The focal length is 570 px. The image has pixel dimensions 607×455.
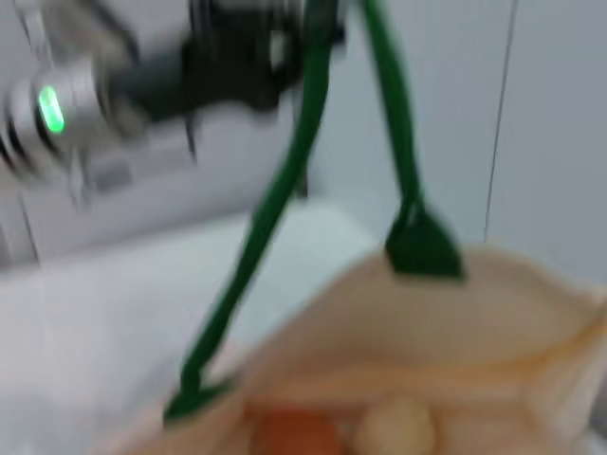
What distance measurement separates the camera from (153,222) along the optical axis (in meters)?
0.758

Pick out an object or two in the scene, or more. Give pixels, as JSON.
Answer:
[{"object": "bag", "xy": [455, 323]}, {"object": "strap", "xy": [285, 181]}]
